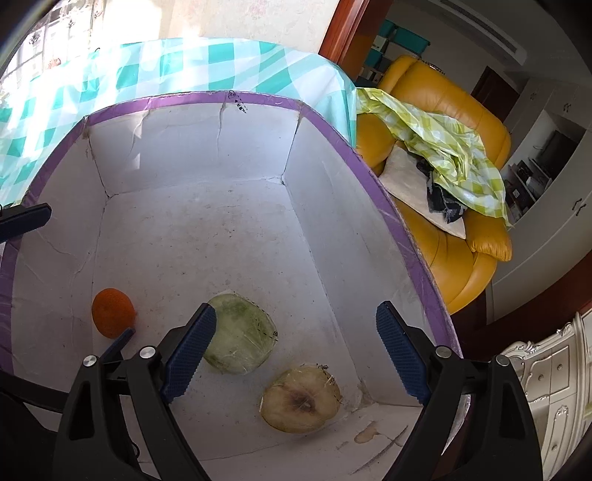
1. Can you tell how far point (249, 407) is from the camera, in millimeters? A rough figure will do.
149
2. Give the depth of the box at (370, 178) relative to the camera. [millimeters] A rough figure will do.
161
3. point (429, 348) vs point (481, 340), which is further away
point (481, 340)
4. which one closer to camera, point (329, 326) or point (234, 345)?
point (234, 345)
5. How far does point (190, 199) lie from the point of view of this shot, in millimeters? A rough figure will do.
243
